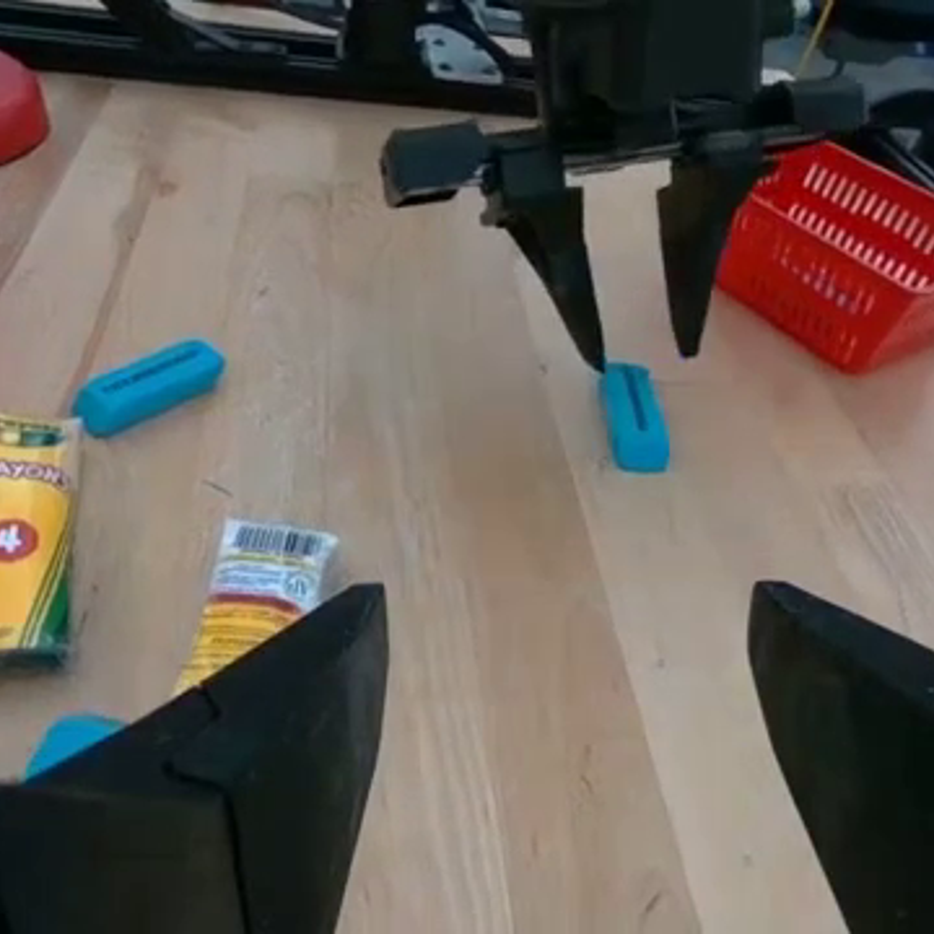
Relative to my fingers, the block at (x=631, y=413) is on my right.
Seen from the camera, the block at (x=631, y=413) lies at a depth of 35 cm.
